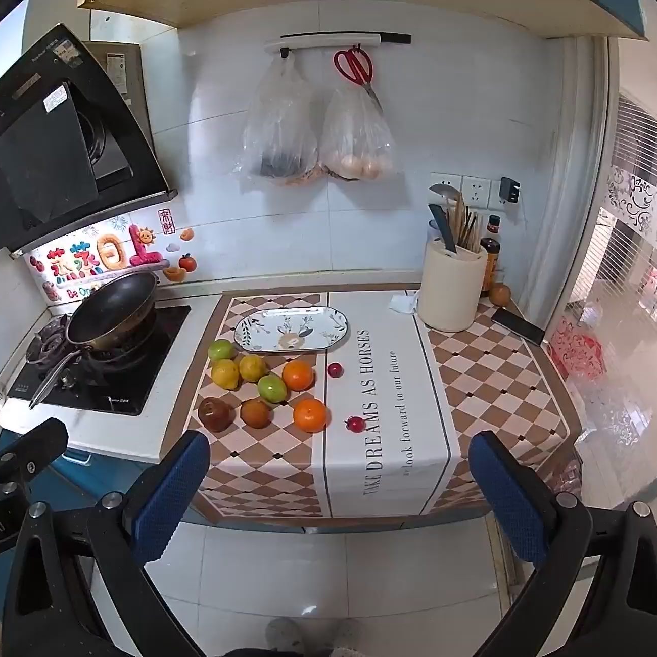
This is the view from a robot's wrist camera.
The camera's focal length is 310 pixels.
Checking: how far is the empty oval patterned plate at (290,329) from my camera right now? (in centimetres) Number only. 77.3
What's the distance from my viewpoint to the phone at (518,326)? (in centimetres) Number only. 74.8
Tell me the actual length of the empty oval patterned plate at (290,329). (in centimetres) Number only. 28.7
